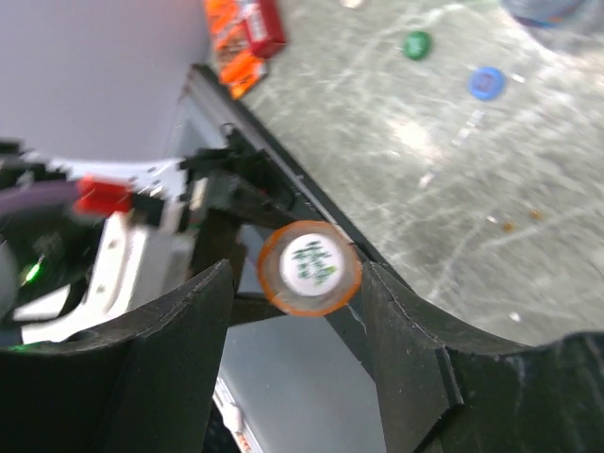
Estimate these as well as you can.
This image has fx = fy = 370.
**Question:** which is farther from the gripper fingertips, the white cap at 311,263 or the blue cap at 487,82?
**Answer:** the blue cap

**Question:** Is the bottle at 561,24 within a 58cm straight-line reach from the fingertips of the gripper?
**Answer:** yes

